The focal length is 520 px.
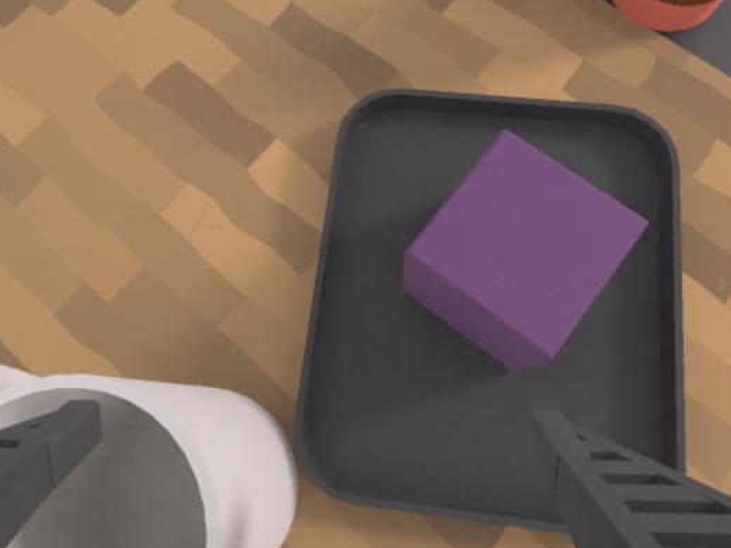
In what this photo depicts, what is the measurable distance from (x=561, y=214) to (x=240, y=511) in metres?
0.120

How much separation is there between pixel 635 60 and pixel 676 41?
0.074 ft

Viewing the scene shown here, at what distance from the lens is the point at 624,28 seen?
0.233 metres

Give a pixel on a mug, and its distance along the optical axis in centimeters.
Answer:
(130, 491), 19.2 centimeters

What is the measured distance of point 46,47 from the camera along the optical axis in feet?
0.814

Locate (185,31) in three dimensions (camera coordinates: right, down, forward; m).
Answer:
(-0.084, -0.114, 0.246)

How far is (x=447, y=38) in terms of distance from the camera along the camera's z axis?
237 mm

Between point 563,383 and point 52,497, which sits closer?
point 52,497

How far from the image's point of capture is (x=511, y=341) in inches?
6.22

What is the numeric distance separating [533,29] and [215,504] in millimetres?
229

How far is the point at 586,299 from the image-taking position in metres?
0.149

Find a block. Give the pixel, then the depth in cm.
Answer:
[518,253], 15.4 cm

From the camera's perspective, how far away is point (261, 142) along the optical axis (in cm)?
22.9

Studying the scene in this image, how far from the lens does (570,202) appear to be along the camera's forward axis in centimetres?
15.7

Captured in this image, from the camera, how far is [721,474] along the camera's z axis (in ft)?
0.609

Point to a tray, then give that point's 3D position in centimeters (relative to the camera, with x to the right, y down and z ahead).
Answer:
(428, 381), at (2.4, 4.1, 19.7)

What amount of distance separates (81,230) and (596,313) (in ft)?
0.703

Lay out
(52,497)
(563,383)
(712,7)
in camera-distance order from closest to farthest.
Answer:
1. (52,497)
2. (563,383)
3. (712,7)

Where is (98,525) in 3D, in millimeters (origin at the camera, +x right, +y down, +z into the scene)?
(-94, 89, 184)
